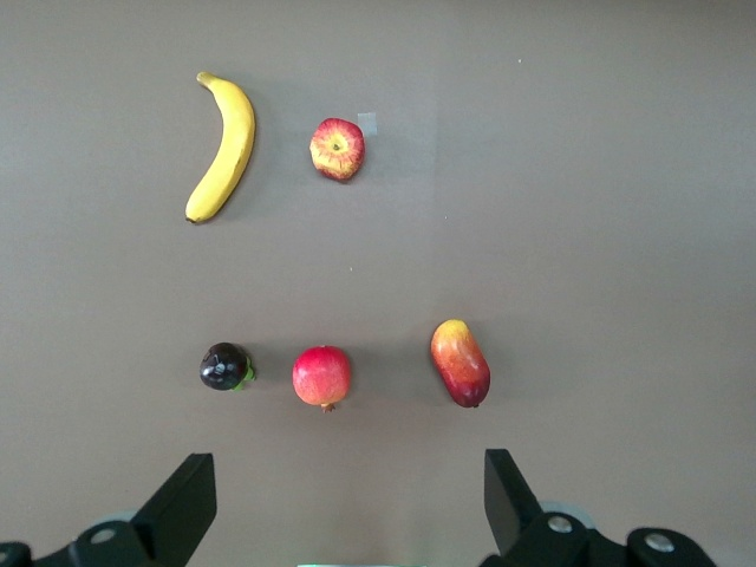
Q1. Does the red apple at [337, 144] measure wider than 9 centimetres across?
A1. No.

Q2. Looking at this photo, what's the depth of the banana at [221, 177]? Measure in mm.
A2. Roughly 581 millimetres.

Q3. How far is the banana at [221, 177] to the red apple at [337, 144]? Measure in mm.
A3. Roughly 156 millimetres.

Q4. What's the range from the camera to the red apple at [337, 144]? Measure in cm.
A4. Roughly 55 centimetres.

